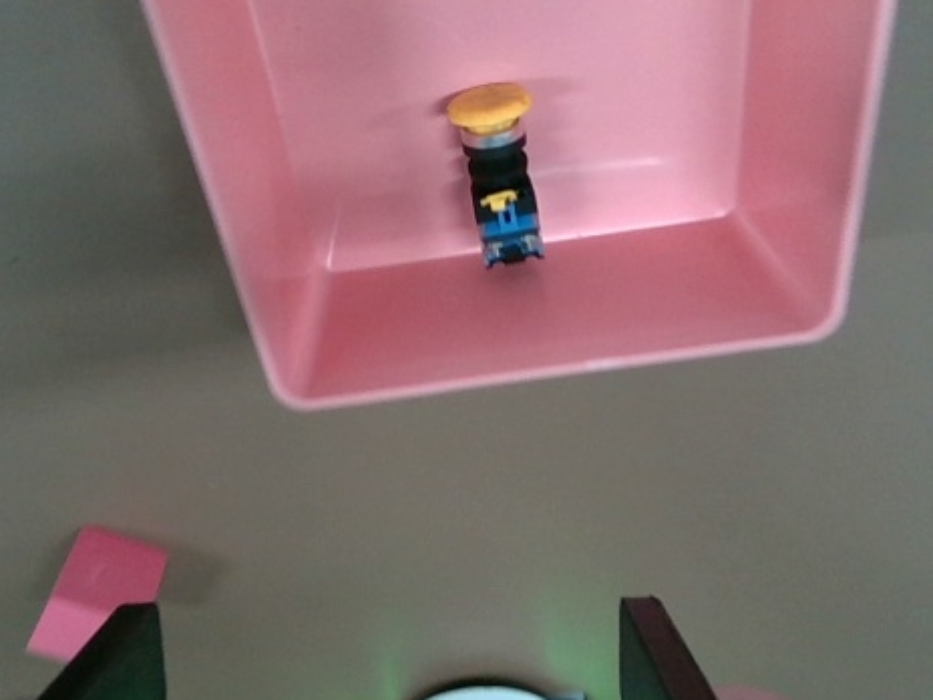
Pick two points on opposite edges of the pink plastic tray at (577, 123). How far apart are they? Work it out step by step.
Physical span ≈ 24.3 cm
Endpoints: (183, 123), (873, 123)
Span in pixels = 873 - 183 = 690 px
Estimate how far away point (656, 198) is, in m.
0.392
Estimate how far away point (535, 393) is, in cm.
46.2
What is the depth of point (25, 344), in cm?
43.3
